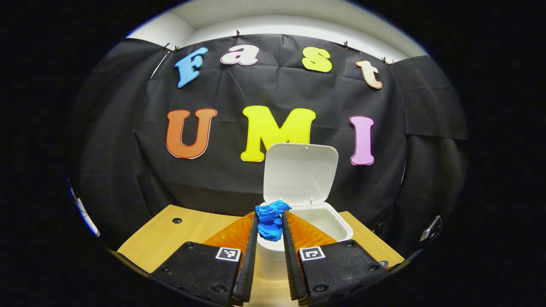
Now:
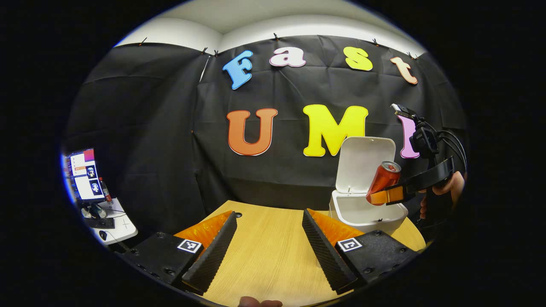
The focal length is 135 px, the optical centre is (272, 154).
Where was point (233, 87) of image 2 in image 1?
[179, 84]
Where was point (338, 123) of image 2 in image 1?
[279, 126]
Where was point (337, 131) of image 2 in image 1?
[278, 135]
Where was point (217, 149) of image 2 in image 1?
[156, 151]
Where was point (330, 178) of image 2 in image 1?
hidden
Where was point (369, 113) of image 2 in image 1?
[316, 117]
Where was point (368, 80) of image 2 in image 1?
[323, 82]
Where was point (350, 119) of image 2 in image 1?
[294, 123]
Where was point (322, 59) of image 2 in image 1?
[277, 58]
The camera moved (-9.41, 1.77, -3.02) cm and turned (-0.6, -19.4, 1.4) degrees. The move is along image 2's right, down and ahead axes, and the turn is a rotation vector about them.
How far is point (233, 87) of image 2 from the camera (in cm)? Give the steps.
Same point in image 1: (179, 84)
Lens distortion: too large to triangulate
Depth by eye ≈ 68.5 cm
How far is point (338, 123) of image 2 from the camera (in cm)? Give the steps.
Same point in image 1: (279, 126)
Lens distortion: too large to triangulate
Depth by eye ≈ 59.2 cm
